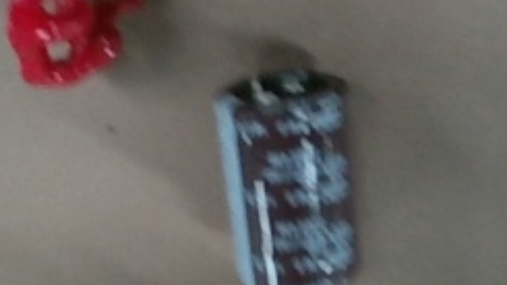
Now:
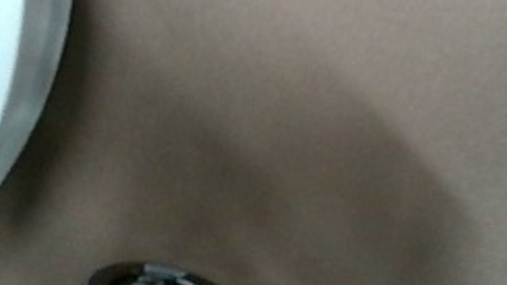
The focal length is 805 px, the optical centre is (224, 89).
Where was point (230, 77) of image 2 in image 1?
out of view
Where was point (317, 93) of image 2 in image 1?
out of view
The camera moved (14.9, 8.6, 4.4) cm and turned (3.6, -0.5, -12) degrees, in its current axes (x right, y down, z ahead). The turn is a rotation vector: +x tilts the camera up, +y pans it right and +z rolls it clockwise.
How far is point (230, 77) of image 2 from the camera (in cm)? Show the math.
In image 1: out of view, so can't triangulate
Estimated depth ≈ 14.4 cm
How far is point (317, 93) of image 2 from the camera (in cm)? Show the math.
In image 1: out of view, so can't triangulate
Estimated depth ≈ 14.3 cm
